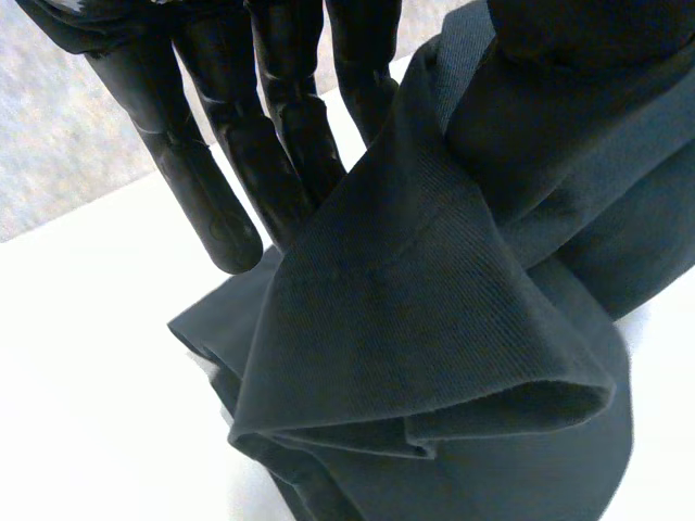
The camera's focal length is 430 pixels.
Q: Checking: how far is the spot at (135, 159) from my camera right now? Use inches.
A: 27.3 inches.
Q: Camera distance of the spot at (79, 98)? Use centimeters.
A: 61.8 centimeters.
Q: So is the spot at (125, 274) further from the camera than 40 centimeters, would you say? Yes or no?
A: Yes.
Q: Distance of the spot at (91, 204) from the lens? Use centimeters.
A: 67.4 centimeters.
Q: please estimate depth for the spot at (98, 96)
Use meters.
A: 0.629 meters.
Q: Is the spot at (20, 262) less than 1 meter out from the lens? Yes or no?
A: Yes.
